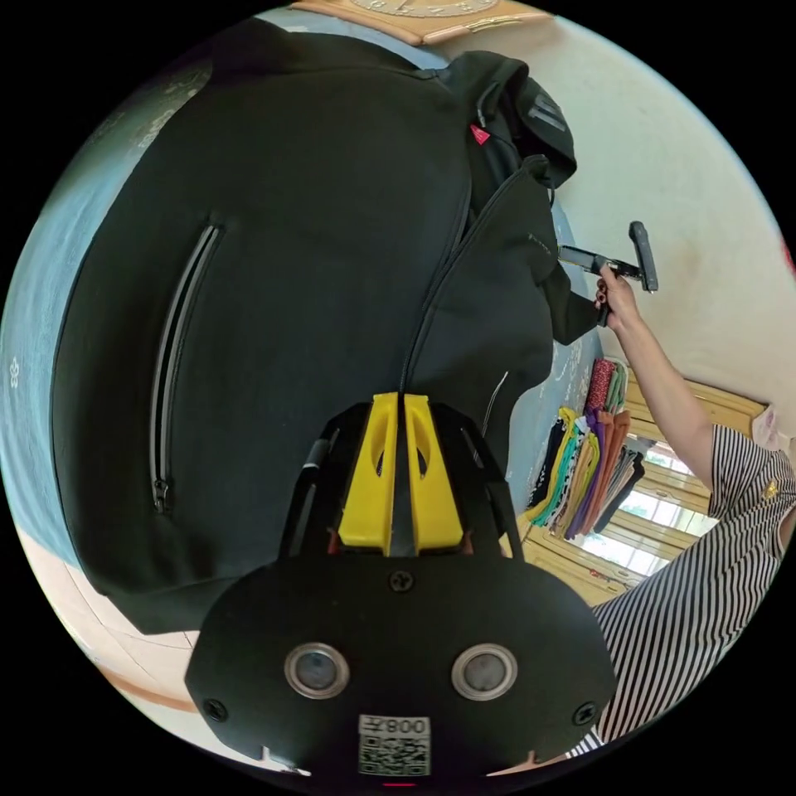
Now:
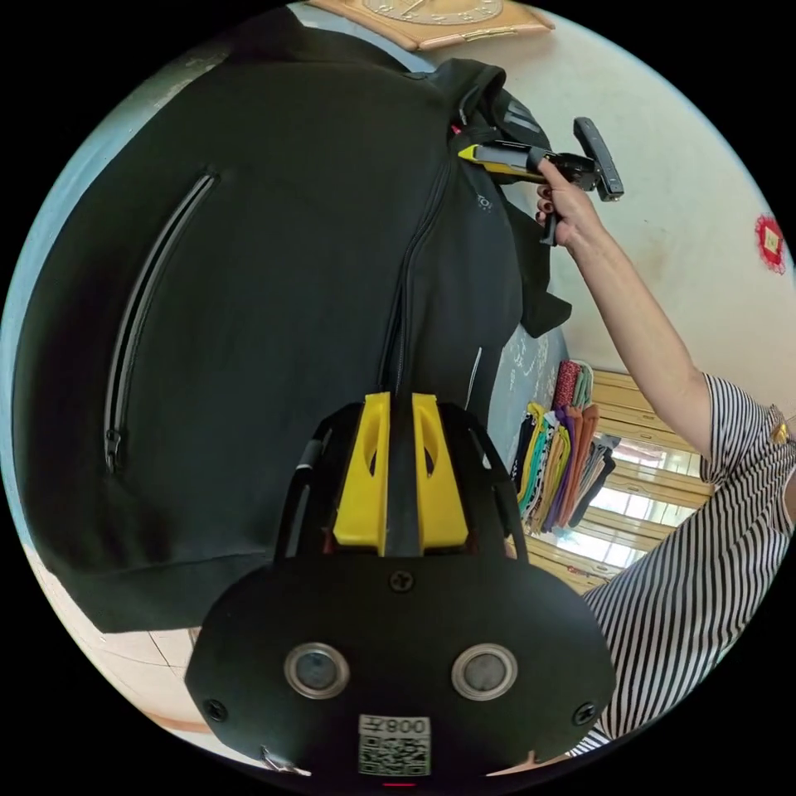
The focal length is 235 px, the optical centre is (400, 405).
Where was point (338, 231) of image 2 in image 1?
[355, 266]
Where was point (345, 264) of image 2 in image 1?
[364, 301]
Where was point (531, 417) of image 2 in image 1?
[562, 422]
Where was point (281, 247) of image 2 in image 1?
[297, 292]
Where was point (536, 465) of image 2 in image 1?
[563, 471]
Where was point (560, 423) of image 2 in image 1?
[590, 429]
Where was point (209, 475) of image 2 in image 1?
[247, 506]
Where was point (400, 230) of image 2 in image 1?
[420, 253]
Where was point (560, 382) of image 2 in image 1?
[594, 381]
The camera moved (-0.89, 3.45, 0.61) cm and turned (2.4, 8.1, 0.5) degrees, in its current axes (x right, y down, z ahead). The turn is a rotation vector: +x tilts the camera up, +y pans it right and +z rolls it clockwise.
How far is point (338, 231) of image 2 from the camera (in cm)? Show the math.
Same point in image 1: (355, 266)
Lens distortion: too large to triangulate
Depth by eye ≈ 14.3 cm
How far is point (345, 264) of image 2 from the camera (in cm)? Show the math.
Same point in image 1: (364, 301)
Lens distortion: too large to triangulate
Depth by eye ≈ 15.5 cm
